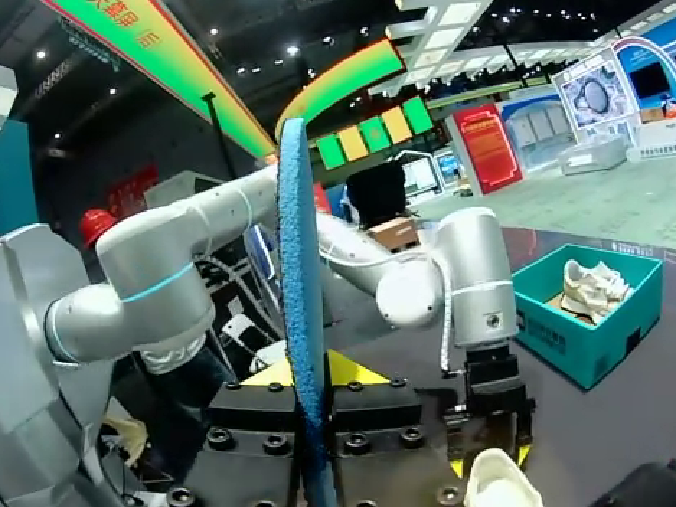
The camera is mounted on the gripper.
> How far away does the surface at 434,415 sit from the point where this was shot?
Around 0.551 metres.
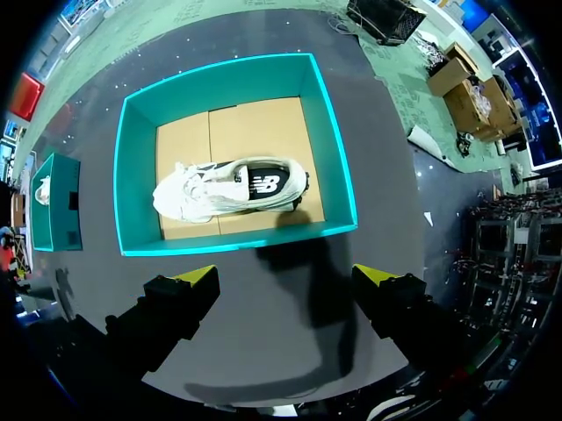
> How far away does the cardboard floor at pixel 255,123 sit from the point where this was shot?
Around 0.371 metres.
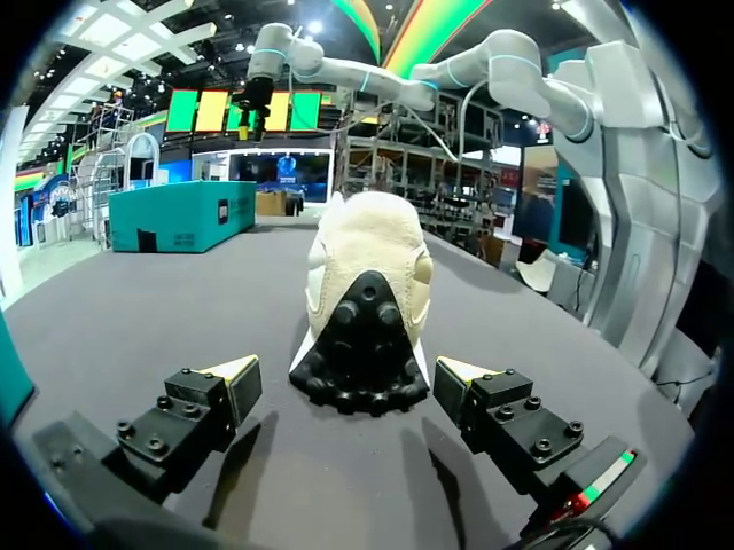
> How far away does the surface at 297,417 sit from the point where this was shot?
Around 0.120 metres.
